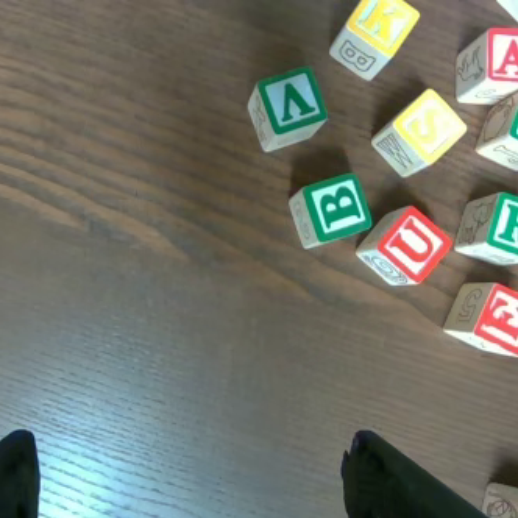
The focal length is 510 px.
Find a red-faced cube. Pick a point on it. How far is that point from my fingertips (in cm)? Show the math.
Where the fingertips would meet: at (182, 461), depth ≈ 9.5 cm
Red-faced cube: at (404, 248), depth ≈ 25.9 cm
Ahead = object depth − fingertip depth = 25.9 − 9.5 = 16.4 cm
Right of the fingertips ≈ 11.2 cm
Down from the fingertips ≈ -5.1 cm
Total distance = √(ahead² + right² + down²) = √(16.4² + 11.2² + (-5.1)²) = 20.5 cm
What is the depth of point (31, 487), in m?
0.093
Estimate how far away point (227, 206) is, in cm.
28.6
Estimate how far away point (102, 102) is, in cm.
28.5
